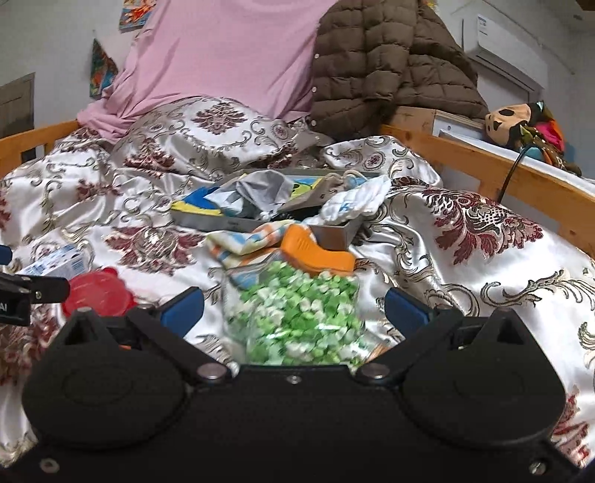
<question>Pixel (474,166) — depth (centimeters)?</question>
<answer>45</answer>
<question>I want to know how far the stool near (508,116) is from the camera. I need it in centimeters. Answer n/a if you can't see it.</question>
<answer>n/a</answer>
<question>quick q: pixel (281,91) farther from cam than pixel (499,281)? Yes or no?</question>
<answer>Yes.</answer>
<question>What's the distance from my viewpoint to the grey tray near (227,223) (centimeters)? Answer n/a if you can't see it.</question>
<answer>39</answer>
